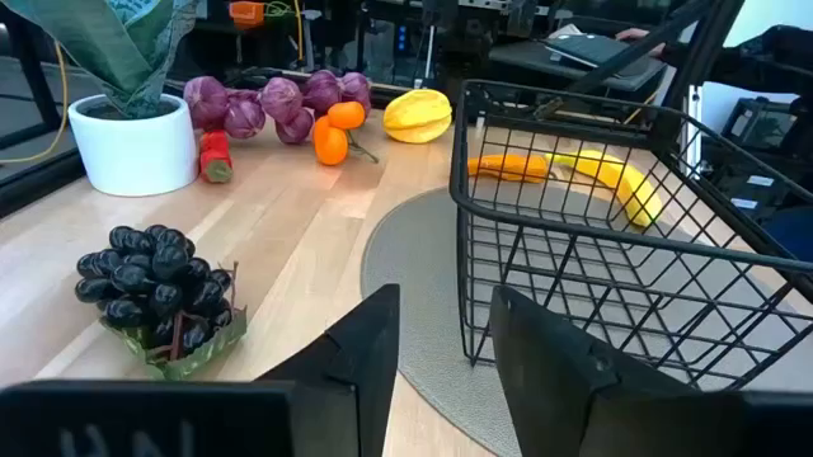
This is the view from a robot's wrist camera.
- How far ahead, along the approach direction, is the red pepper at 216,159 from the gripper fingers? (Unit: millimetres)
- About 320 mm, forward only.
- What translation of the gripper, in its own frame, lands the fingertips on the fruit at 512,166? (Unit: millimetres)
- Shift 111 mm right, 39 mm down and 393 mm forward.
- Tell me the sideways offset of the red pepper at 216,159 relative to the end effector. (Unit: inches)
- About 8.2 in left.
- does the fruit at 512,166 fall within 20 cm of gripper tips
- No.
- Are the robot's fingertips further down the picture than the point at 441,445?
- No.
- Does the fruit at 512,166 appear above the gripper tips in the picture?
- Yes.
